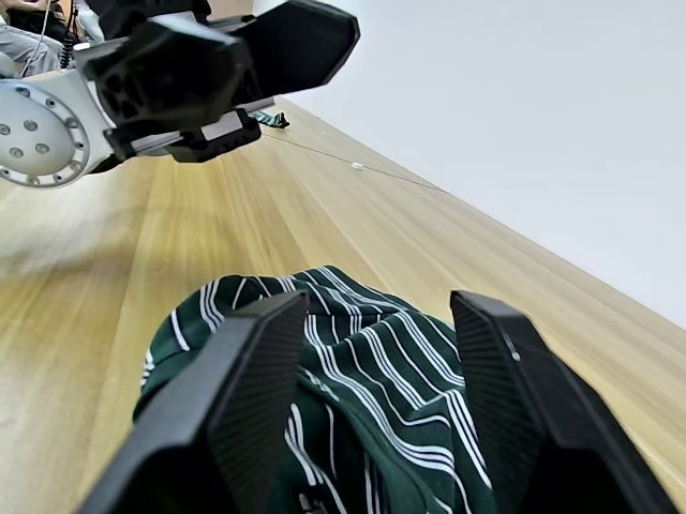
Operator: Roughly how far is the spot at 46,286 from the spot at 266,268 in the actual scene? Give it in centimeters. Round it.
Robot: 15 centimeters
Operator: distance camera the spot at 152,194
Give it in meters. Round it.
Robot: 0.34 meters
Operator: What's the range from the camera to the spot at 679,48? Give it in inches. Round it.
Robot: 19 inches
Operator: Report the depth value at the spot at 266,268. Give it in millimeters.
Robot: 292 millimeters
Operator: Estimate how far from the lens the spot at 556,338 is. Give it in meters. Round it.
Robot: 0.37 meters
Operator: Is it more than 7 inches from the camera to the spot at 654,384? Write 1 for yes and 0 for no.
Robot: 1
